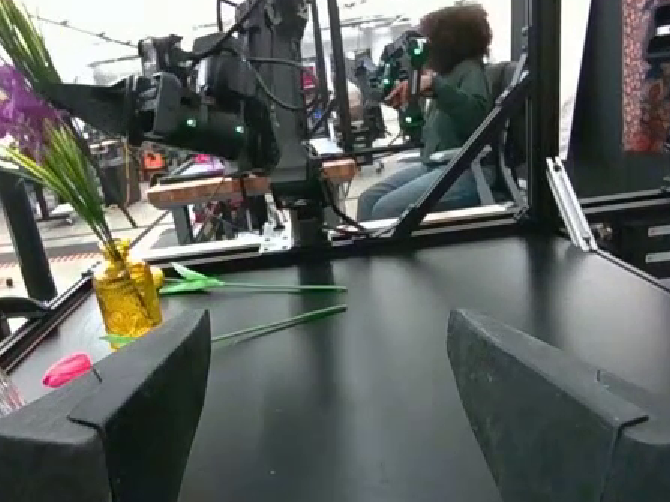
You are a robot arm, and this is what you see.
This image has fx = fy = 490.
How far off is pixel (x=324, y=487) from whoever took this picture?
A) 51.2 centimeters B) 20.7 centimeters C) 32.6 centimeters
C
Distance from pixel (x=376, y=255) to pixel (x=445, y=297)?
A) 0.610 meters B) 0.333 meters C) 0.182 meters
C
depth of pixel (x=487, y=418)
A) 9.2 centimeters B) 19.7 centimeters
A
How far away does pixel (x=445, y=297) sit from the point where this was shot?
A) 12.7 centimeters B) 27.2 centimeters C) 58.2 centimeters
C
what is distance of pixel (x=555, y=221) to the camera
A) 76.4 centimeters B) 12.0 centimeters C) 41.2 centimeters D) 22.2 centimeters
A
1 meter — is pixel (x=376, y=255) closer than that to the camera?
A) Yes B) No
A
